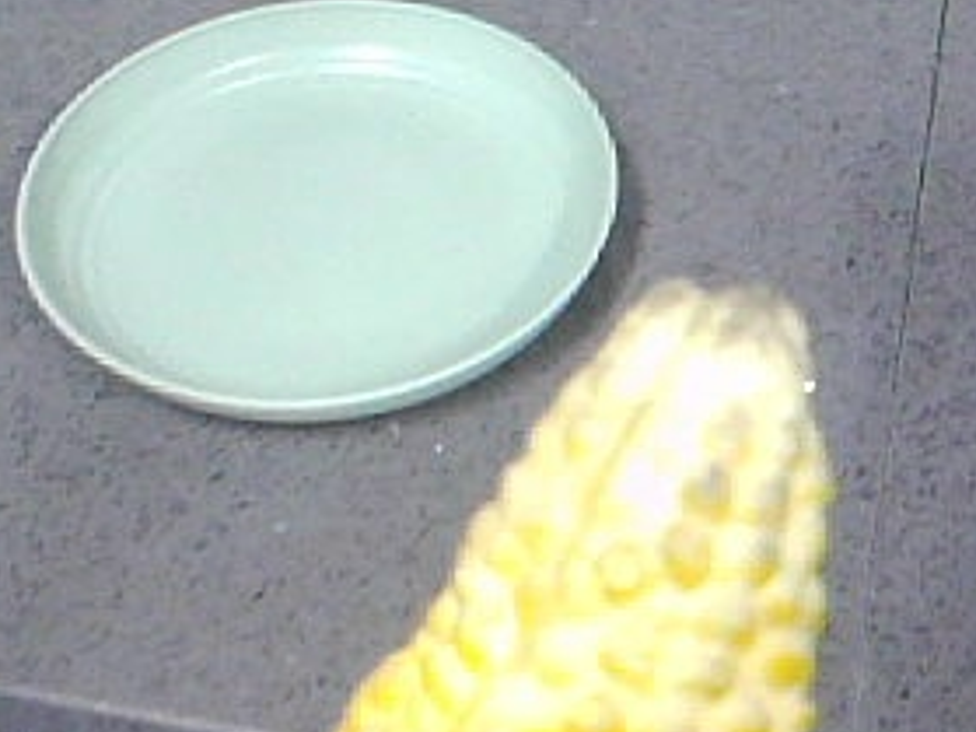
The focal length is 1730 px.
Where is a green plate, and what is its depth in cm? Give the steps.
Location: (313, 208)
Edge pixels: (17, 232), (614, 189)
Apparent size = sqrt((614 - 17)**2 + (232 - 189)**2) = 599 px
True size ~ 20.2 cm
Distance = focal length * true size / apparent size = 1730 * 20.2 / 599 = 58.3 cm
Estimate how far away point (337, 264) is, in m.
0.601
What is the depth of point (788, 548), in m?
0.114
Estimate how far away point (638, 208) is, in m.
0.621
